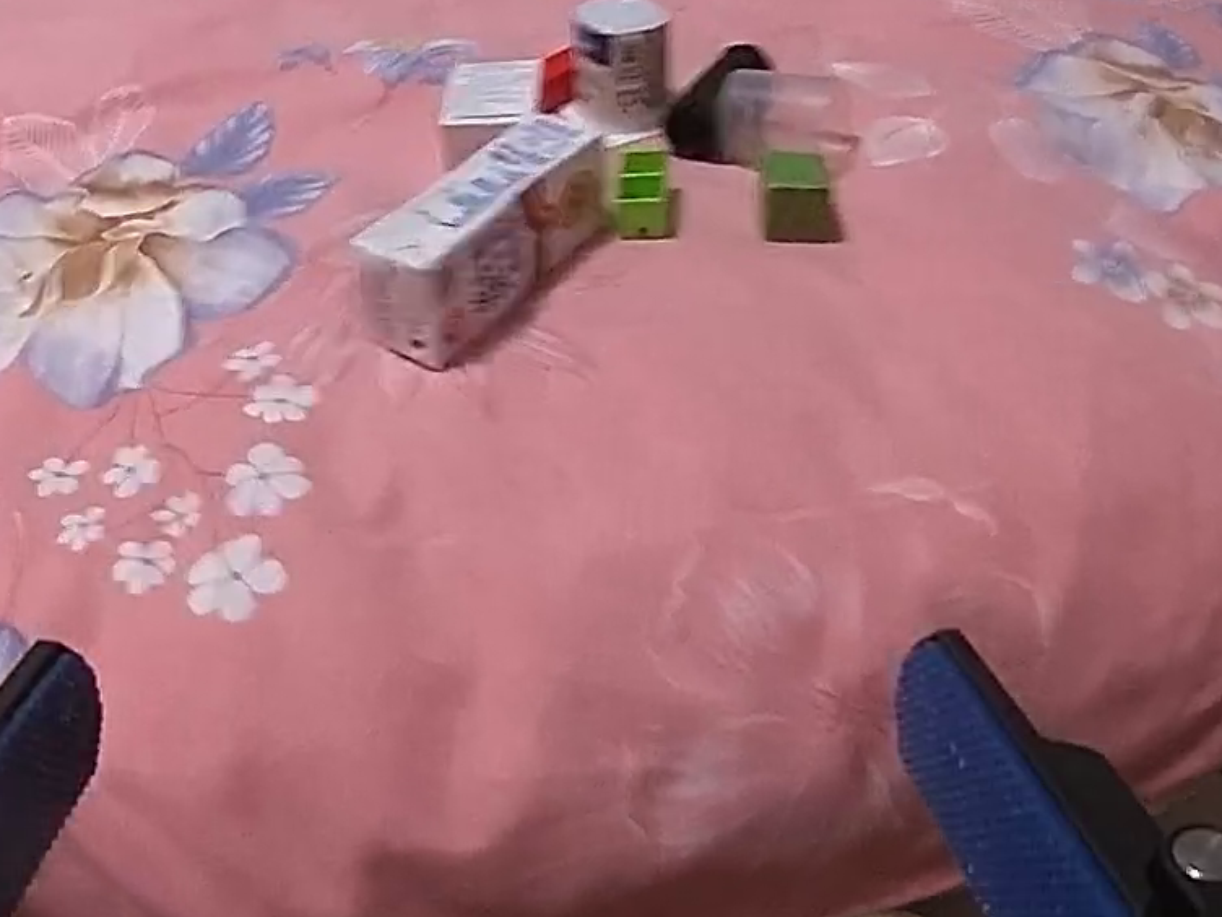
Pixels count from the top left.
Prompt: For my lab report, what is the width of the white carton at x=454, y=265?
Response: 5.6 cm.

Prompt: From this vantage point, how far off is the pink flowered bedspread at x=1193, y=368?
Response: 33.6 cm.

